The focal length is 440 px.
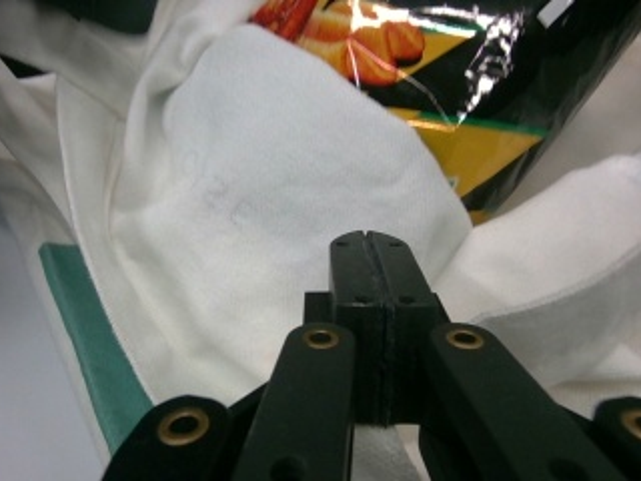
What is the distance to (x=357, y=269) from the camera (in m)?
0.09

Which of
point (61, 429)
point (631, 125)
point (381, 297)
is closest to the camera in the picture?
point (381, 297)

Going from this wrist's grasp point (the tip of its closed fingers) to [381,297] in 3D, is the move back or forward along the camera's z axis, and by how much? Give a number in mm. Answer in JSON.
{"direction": "back", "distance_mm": 33}

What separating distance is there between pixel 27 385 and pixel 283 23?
16.9 cm

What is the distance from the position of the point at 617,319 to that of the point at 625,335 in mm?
11

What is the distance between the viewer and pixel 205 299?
0.12 metres

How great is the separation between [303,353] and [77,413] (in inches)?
5.40

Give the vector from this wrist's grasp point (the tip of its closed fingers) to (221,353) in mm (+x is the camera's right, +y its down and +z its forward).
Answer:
(-38, 24, 7)

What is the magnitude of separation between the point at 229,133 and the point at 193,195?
22 millimetres

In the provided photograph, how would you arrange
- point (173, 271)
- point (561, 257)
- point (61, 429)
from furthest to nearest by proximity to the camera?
point (61, 429) > point (173, 271) > point (561, 257)

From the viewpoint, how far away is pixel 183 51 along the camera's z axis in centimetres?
15.6

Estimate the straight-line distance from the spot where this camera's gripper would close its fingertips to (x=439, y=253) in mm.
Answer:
21

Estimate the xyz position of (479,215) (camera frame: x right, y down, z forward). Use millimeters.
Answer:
(57, -9, 154)

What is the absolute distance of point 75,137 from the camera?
0.17 m

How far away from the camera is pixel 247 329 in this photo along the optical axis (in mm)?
116

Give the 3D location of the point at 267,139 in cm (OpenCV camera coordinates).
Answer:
(-1.5, -2.8, 12.1)

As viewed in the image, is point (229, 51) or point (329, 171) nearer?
point (329, 171)

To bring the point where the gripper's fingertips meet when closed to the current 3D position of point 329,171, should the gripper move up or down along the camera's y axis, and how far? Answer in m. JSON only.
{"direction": "up", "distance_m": 0.025}

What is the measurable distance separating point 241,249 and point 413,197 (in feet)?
0.16

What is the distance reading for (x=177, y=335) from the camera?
12.9cm

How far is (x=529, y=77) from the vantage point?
0.14 meters

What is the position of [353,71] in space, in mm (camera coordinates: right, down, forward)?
(11, -55, 141)

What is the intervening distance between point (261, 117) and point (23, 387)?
145 mm

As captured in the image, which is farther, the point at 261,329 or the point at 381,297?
the point at 261,329

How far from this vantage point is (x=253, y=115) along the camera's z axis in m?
0.12

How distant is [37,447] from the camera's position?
156 millimetres

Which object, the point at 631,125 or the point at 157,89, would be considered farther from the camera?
the point at 631,125
